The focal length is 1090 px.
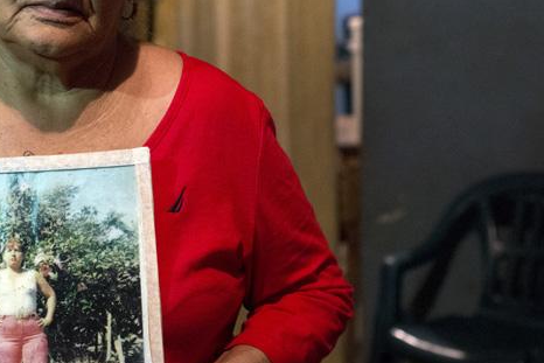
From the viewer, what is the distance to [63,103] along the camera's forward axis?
46.1 inches

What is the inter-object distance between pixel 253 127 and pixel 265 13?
2.30m

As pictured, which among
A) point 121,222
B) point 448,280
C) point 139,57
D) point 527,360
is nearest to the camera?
point 121,222

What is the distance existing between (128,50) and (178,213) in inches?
8.6

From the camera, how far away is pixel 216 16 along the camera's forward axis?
349cm

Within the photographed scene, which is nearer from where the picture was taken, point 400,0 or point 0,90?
point 0,90

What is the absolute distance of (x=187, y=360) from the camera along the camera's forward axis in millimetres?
1182

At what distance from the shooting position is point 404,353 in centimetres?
304

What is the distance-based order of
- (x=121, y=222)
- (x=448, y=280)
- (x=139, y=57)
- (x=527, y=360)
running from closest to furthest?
(x=121, y=222)
(x=139, y=57)
(x=527, y=360)
(x=448, y=280)

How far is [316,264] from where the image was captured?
131 cm

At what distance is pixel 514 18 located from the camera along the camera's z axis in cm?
333

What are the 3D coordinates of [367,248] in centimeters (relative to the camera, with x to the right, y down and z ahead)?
(30, 21, 347)

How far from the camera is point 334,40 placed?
3.56 meters

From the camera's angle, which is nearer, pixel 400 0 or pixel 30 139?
pixel 30 139

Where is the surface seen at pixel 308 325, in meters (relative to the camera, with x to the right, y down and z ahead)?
(0.04, 0.17, 1.26)

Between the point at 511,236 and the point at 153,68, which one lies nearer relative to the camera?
the point at 153,68

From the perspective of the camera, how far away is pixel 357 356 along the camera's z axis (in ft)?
12.1

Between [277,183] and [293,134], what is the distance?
235 cm

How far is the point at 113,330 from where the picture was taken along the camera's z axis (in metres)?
1.04

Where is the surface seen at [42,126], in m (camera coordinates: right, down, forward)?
(-0.25, -0.06, 1.16)

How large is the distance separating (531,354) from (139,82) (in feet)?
6.43

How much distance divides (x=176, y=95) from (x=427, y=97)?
7.43 feet

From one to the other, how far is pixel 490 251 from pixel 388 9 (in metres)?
0.80
